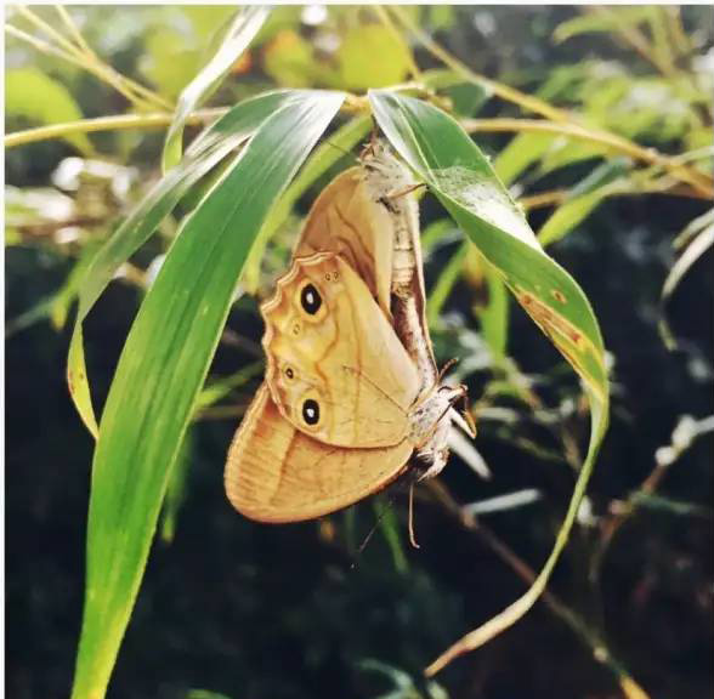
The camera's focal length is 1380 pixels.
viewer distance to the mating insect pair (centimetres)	18
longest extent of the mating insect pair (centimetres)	5
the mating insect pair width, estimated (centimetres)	3
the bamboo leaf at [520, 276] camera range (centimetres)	15
